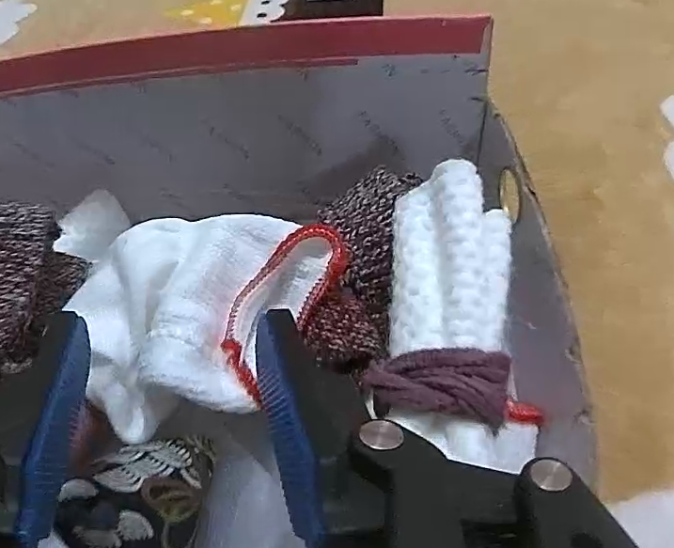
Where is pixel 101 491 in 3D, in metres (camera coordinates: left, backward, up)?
(0.051, -0.120, -0.052)

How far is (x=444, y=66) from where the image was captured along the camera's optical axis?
167 mm

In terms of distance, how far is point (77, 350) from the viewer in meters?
0.104

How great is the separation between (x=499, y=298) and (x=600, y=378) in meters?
0.078

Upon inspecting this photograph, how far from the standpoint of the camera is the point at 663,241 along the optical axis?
0.712ft

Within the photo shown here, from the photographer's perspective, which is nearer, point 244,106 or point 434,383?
point 434,383

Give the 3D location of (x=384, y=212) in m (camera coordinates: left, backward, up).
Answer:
(-0.014, -0.165, 0.017)

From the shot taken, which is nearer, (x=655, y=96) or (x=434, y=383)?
(x=434, y=383)

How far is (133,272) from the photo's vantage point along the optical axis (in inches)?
6.08

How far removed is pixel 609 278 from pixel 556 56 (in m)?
0.170

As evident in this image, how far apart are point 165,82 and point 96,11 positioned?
355 mm

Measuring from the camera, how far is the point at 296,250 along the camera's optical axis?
6.06 inches

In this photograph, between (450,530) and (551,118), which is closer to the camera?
(450,530)

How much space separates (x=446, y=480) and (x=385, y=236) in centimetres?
9.4

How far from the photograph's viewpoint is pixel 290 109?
0.184 metres

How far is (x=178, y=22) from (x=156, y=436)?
14.25 inches

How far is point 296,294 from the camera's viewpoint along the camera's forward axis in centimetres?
15.2

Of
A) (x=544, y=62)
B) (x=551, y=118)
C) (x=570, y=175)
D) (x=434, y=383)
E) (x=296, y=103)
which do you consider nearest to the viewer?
(x=434, y=383)

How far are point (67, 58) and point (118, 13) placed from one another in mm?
323

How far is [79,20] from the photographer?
43.5cm

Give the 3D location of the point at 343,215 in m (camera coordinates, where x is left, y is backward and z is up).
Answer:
(-0.002, -0.169, 0.017)

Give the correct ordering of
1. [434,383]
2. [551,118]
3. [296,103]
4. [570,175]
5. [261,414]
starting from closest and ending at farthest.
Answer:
[434,383]
[261,414]
[296,103]
[570,175]
[551,118]

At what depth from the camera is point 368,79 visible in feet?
0.566
